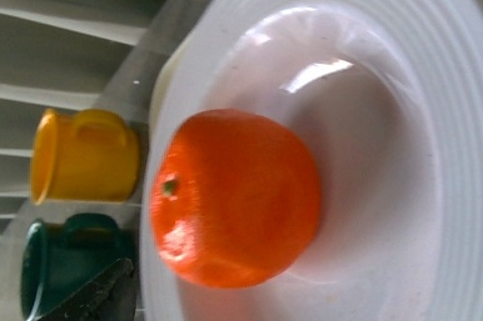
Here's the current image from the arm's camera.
Question: Wider than 5.1 cm? I mean the orange. Reply YES or NO.
Answer: YES.

Question: So how far away from us is the orange in this picture? Report lengths in centimetres. Number only.
Answer: 17.5

